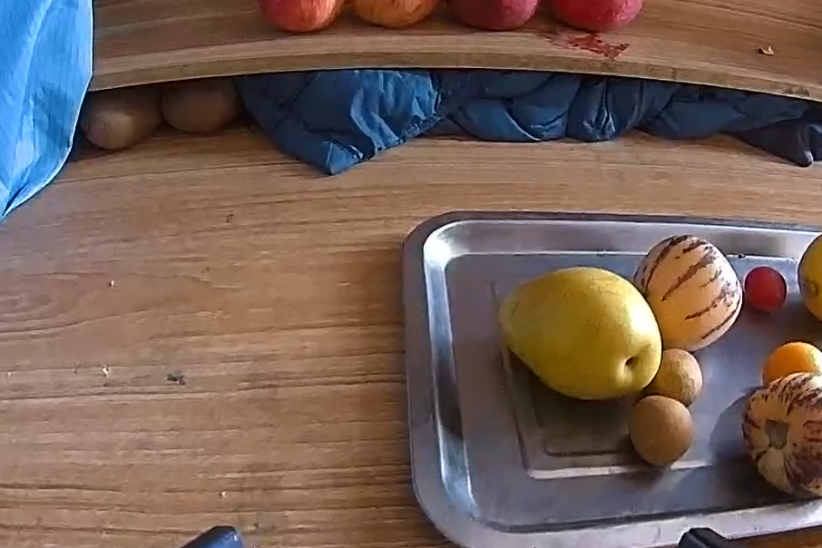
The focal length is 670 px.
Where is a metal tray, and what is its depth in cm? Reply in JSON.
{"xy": [523, 472], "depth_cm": 26.2}
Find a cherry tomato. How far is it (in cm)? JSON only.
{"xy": [765, 288], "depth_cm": 33.3}
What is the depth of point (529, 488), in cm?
25.6
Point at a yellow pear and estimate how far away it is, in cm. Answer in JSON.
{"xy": [583, 328], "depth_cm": 25.7}
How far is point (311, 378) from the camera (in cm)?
28.8
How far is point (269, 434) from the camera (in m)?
0.266
